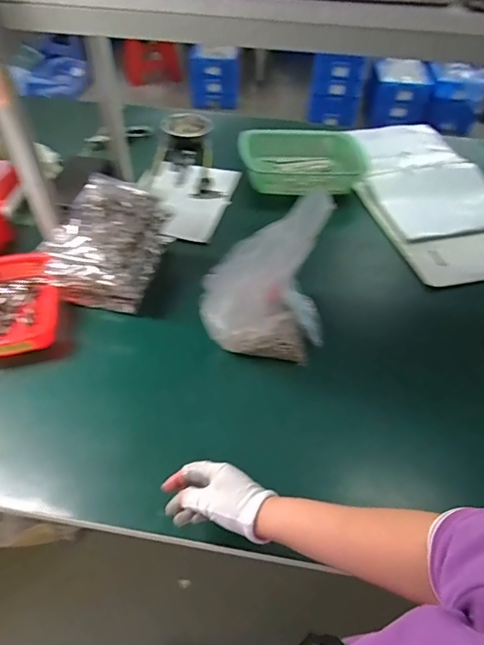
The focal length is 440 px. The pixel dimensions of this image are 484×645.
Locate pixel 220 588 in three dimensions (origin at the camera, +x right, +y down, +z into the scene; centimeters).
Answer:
(-4.6, 57.4, 95.5)

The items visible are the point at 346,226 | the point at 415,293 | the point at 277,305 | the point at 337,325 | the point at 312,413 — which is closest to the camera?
the point at 277,305

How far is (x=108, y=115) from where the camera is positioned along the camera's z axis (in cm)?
95.0

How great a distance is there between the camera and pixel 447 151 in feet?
3.77

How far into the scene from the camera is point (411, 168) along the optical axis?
1.15 meters

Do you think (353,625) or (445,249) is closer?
(353,625)

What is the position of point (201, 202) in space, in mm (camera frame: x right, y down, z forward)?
(-95, -280, 1032)

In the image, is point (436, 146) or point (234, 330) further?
point (436, 146)

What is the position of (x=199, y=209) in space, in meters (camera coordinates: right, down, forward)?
(-0.098, -0.259, 1.017)

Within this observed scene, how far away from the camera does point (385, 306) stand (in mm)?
1039

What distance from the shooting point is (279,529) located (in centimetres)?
45.8

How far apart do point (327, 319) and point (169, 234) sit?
0.55 metres

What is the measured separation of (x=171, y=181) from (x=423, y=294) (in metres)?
0.65

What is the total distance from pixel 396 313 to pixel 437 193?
1.074 ft

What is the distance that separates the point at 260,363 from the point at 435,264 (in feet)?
1.42

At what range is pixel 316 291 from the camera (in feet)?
4.19

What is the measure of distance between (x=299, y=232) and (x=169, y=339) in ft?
1.10

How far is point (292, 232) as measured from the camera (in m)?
0.63

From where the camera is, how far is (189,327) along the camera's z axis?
0.83 m

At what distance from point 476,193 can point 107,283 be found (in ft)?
2.81

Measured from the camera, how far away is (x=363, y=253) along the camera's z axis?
3.508 feet

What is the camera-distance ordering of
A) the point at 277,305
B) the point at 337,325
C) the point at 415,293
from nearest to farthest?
1. the point at 277,305
2. the point at 415,293
3. the point at 337,325

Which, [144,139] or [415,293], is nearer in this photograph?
[415,293]
